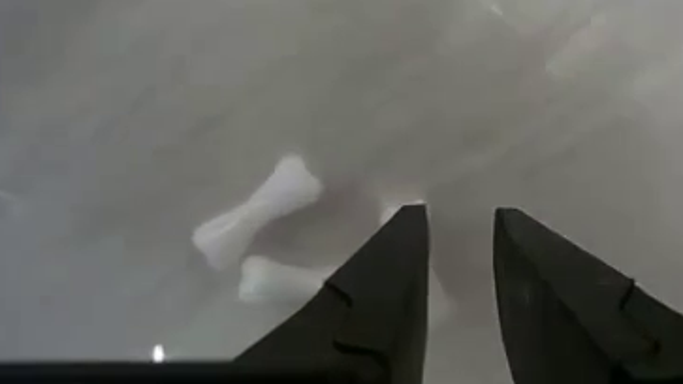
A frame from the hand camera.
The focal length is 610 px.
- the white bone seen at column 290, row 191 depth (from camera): 112 mm
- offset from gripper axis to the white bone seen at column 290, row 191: 31 mm left; 6 mm up
